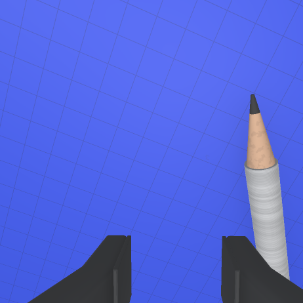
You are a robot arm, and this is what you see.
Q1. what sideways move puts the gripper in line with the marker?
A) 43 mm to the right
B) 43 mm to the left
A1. A)

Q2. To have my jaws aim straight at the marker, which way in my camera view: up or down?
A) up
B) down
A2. A)

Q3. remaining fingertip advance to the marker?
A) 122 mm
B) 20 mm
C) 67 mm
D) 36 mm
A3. D)

